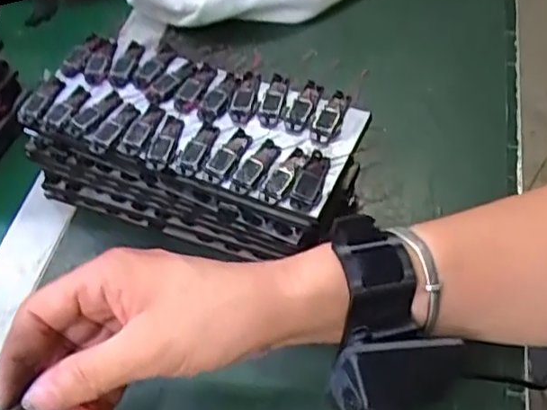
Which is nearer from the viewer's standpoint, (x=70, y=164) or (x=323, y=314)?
(x=323, y=314)

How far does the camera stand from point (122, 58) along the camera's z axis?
39.9 centimetres

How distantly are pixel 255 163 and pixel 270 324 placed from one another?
10.0 centimetres

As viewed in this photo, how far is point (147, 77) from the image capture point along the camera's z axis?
1.272 feet

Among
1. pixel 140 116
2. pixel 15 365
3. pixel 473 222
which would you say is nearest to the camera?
pixel 15 365

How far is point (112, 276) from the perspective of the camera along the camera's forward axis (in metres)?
0.283

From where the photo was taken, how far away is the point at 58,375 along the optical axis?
0.910 feet

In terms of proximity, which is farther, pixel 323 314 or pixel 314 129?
pixel 314 129

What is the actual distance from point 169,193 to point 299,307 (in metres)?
0.130

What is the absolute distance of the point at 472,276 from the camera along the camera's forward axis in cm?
33.0

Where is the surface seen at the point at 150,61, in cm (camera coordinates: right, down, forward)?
(-7.8, -9.1, 39.5)

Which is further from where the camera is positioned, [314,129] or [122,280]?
[314,129]

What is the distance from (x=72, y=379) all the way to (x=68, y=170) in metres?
0.172

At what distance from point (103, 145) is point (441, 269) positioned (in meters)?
0.201

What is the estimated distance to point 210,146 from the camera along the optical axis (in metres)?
0.355

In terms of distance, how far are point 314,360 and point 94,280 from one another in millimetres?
135

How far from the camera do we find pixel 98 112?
14.83 inches

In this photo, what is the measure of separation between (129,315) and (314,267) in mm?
87

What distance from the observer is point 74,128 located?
36.7 cm

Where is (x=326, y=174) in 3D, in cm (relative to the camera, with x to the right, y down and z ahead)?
(2.8, -1.6, 33.5)

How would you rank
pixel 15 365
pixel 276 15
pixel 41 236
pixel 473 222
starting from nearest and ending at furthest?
pixel 15 365 → pixel 473 222 → pixel 41 236 → pixel 276 15

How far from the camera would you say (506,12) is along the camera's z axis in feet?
1.786

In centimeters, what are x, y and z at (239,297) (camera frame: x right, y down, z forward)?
(-1.5, 4.1, 27.6)
